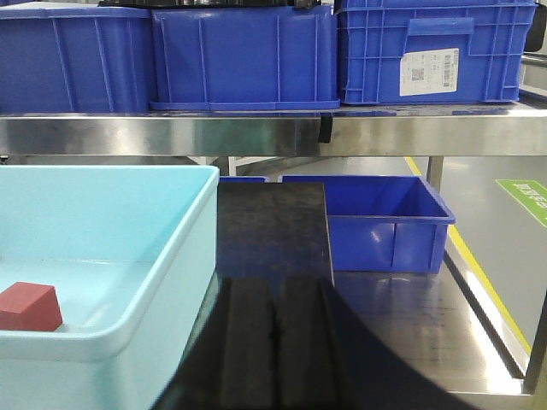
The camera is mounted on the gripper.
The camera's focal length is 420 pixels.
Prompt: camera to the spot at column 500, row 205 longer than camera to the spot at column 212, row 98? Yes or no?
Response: Yes

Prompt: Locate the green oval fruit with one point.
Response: Not in frame

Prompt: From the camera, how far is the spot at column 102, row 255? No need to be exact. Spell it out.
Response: Forty-four centimetres

